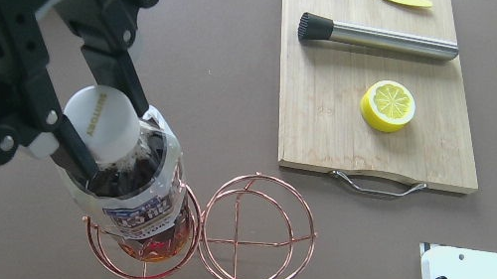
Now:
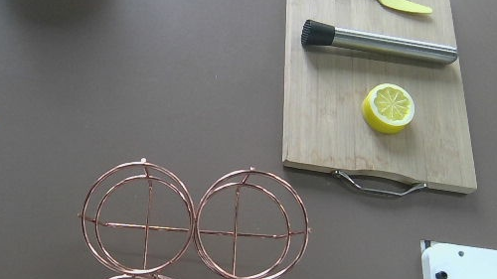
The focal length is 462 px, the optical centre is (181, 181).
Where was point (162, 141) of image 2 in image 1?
hidden
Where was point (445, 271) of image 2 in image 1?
[445, 276]
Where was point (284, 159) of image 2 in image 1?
[280, 159]
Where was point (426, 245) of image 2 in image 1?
[426, 248]
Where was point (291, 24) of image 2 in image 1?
[288, 17]
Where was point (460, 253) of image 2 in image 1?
[461, 257]
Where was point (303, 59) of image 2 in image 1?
[300, 53]
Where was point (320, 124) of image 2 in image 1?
[317, 122]
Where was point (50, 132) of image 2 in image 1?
hidden
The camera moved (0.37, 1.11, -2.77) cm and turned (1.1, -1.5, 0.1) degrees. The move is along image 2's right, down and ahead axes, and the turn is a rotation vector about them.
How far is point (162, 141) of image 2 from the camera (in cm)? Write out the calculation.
Match in image 1: hidden, so can't triangulate
Depth by eye: about 55.1 cm
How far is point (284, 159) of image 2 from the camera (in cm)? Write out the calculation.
Match in image 1: (280, 159)
Lens distortion: small
Without the rotation = (280, 159) rotated by (-1.1, 1.5, -0.1) degrees = (293, 168)
Disparity in x = 293 - 284 = 9 px, too small to triangulate
Depth by eye: about 54.4 cm
